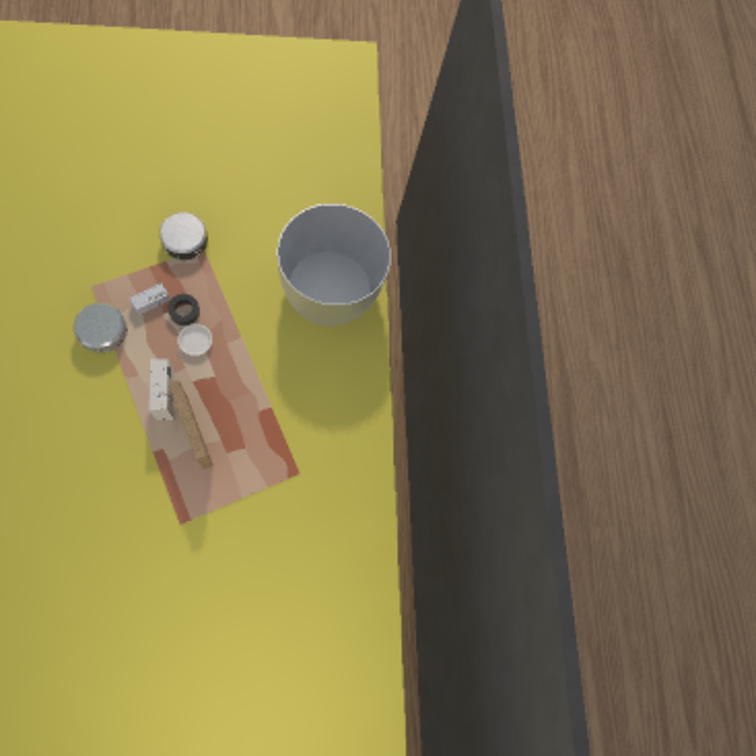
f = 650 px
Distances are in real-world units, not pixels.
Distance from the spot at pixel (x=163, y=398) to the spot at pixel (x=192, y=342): 14 centimetres
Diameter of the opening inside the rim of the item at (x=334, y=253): 19 centimetres
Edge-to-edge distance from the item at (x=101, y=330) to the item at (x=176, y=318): 8 centimetres
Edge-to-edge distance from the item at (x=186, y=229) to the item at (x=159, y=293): 6 centimetres
